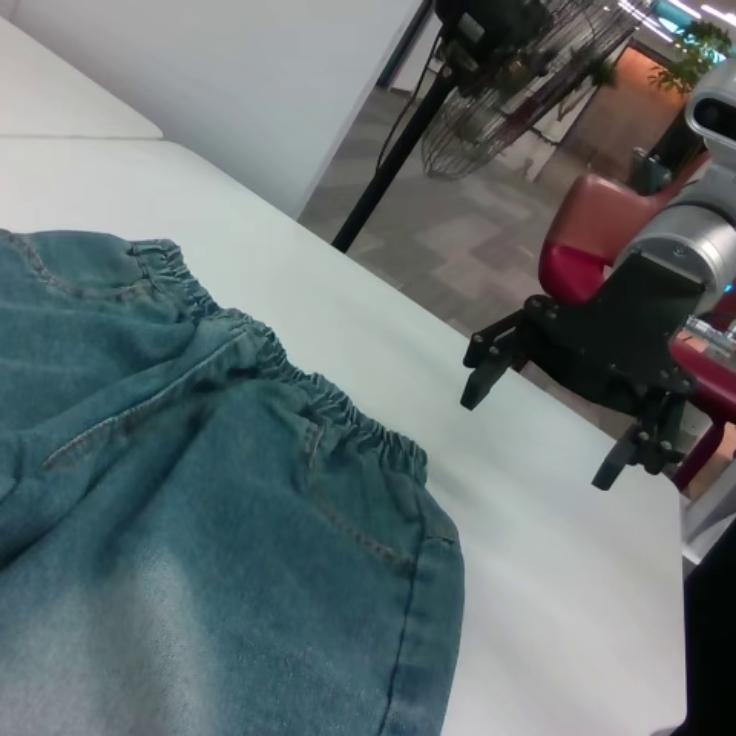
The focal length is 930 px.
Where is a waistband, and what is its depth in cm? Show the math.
Position in the image: (161, 259)
Endpoints: (136, 242), (424, 481)
Size in pixels = √((424 − 136)² + (481 − 242)²) = 374 px
Real size ≈ 21.5 cm
Distance = focal length × real size / size in pixels = 930 × 21.5 / 374 = 53.5 cm
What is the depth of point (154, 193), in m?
0.774
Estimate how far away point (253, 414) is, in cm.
48.8
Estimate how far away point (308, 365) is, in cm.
63.4
